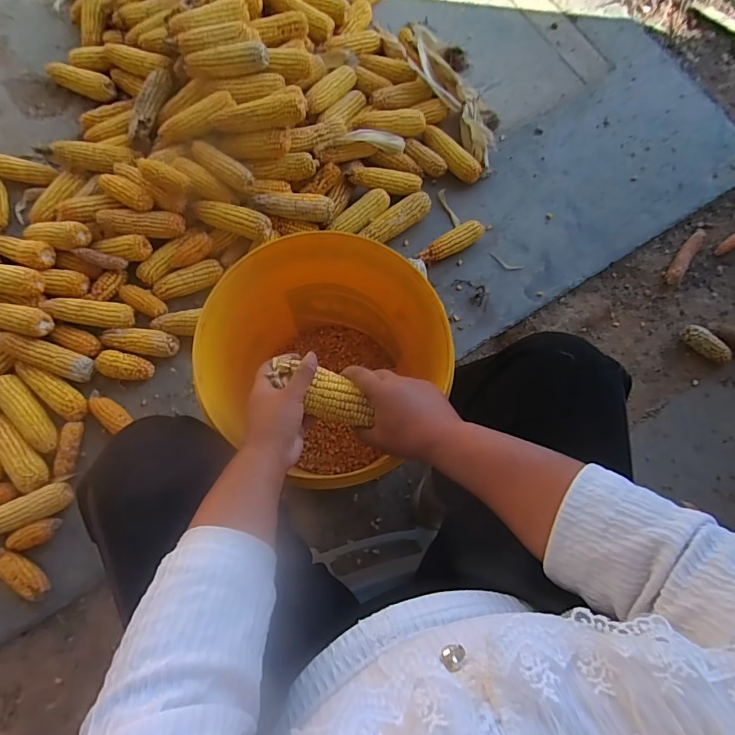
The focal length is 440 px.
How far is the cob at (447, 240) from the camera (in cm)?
92.9
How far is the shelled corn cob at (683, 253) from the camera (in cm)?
93.6
